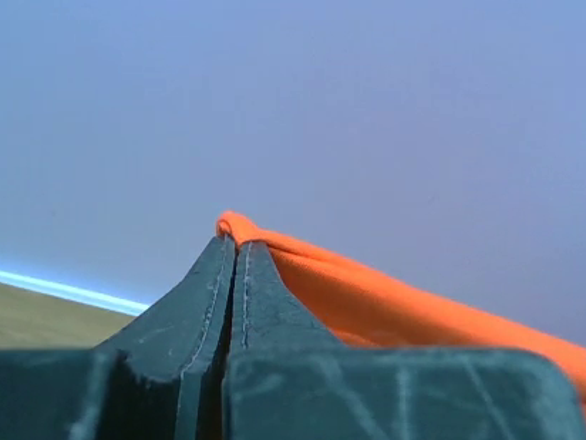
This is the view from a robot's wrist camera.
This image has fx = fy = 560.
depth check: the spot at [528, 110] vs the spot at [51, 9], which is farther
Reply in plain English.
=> Of the two, the spot at [528, 110] and the spot at [51, 9], the farther is the spot at [528, 110].
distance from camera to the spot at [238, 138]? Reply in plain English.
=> Judging by eye, the spot at [238, 138] is 63.8 centimeters from the camera.
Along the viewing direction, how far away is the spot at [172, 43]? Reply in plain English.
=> Along the camera's viewing axis, the spot at [172, 43] is 55.9 centimeters out.
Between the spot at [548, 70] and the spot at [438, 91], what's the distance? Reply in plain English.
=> As the crow flies, the spot at [548, 70] to the spot at [438, 91] is 11.4 centimeters.
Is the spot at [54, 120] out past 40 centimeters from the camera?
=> Yes.
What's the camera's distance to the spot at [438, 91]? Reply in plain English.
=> Relative to the camera, the spot at [438, 91] sits at a depth of 60.6 centimeters.
